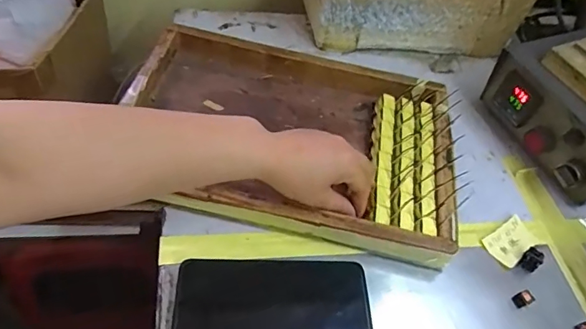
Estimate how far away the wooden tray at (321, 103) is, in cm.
50.4
